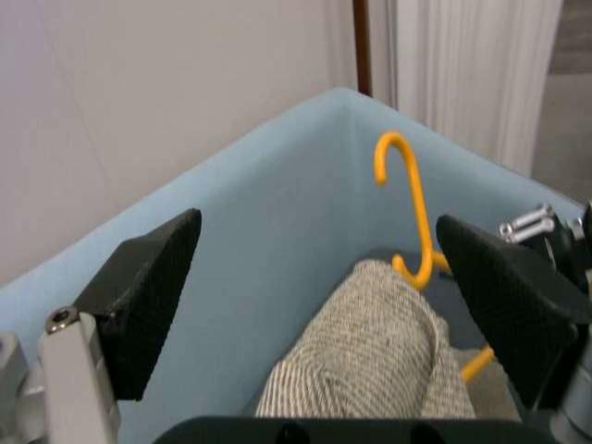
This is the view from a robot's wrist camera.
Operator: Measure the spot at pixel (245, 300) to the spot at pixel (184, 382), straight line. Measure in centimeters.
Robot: The real-world distance between the spot at pixel (245, 300) and the spot at pixel (184, 382) is approximately 16.2cm.
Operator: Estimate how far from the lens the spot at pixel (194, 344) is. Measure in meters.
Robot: From the lens, the spot at pixel (194, 344) is about 0.566m away.
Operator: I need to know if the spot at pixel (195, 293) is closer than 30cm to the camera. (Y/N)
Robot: N
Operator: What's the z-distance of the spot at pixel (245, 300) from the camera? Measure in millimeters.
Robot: The camera is separated from the spot at pixel (245, 300) by 628mm.
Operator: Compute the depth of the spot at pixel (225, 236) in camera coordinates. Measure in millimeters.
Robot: Relative to the camera, the spot at pixel (225, 236) sits at a depth of 578mm.
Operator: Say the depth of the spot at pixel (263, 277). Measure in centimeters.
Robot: The range from the camera to the spot at pixel (263, 277) is 65.1cm.
